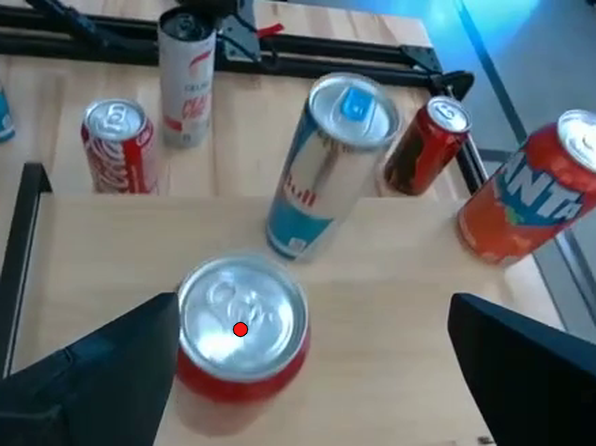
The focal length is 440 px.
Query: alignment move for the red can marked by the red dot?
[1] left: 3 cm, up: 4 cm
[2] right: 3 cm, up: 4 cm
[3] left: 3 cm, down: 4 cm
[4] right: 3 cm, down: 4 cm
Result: 3
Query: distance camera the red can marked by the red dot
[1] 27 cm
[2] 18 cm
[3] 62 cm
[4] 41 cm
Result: 2
